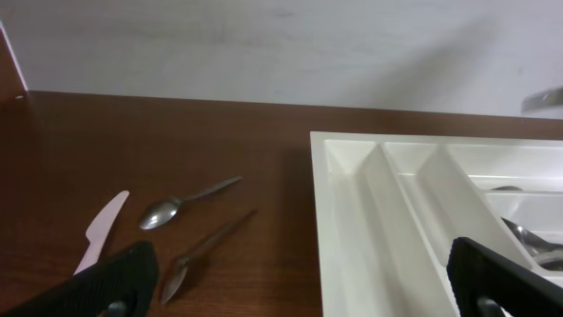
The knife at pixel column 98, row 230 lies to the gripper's left.
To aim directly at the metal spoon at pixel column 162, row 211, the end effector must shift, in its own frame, down.
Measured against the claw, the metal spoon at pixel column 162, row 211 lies left.
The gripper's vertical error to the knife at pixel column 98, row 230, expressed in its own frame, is 0.144 m down.
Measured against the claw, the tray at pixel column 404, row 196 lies right.
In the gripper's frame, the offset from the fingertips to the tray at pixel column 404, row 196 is 0.104 m right, 0.117 m down and 0.196 m forward.
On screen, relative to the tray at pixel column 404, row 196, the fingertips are lower.
